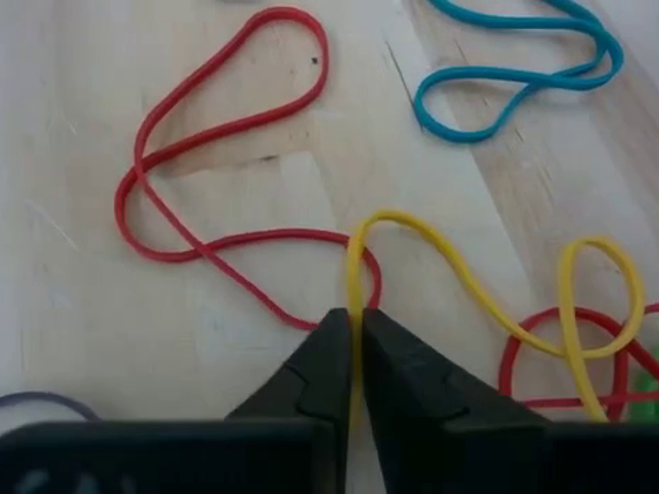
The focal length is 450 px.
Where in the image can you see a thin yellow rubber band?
[477, 294]

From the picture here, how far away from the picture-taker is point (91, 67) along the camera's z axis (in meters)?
0.128

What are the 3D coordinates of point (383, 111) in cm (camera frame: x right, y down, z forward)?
(1.6, -4.1, 13.5)

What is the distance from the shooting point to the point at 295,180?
123 millimetres

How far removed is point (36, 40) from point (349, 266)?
0.115m

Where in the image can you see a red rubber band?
(207, 136)

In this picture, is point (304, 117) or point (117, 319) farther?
point (304, 117)

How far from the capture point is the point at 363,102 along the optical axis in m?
0.135

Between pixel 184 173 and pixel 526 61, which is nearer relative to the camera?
pixel 184 173

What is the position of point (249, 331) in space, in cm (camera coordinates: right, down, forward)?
(-2.0, 2.1, 10.7)

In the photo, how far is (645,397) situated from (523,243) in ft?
0.150

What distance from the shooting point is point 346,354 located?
80 mm

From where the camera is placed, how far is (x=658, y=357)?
0.383 feet

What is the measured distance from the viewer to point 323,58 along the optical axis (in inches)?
5.45

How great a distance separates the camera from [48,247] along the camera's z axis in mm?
108

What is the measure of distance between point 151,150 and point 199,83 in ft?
0.085

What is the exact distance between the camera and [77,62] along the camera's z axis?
128 mm

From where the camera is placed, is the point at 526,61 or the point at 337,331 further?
the point at 526,61

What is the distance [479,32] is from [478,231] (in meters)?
0.073
